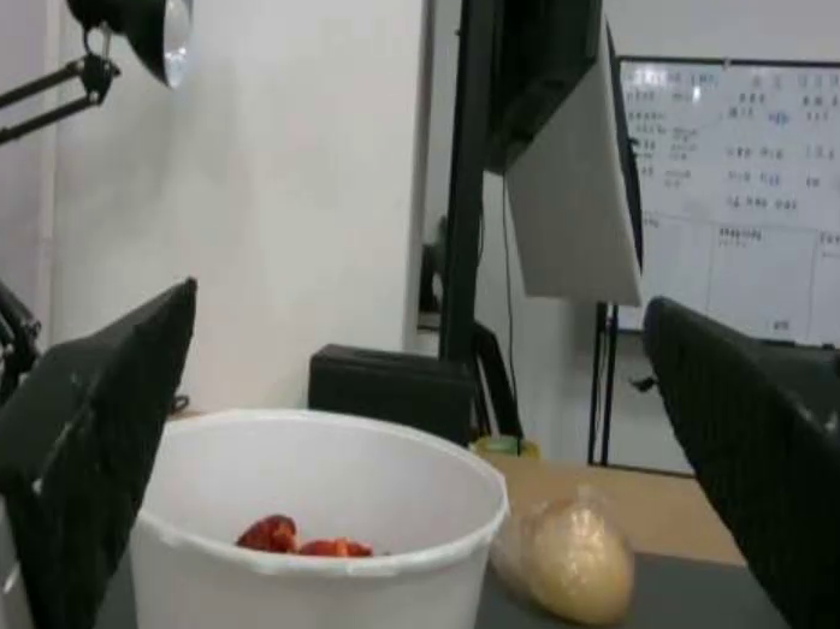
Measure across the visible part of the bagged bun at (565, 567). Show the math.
Actual size ≈ 8.7 cm
Edges: (520, 595), (622, 534)
Size in pixels = √((622 - 520)² + (595 - 534)²) = 119 px
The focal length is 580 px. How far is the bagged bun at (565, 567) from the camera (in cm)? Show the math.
Distance = focal length × actual size / size in pixels = 580 × 8.7 / 119 = 42.4 cm
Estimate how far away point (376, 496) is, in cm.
44.0
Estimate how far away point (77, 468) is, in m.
0.08
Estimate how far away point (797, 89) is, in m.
2.61
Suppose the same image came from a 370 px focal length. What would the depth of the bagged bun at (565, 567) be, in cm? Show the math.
Distance = focal length × actual size / size in pixels = 370 × 8.7 / 119 = 27.1 cm
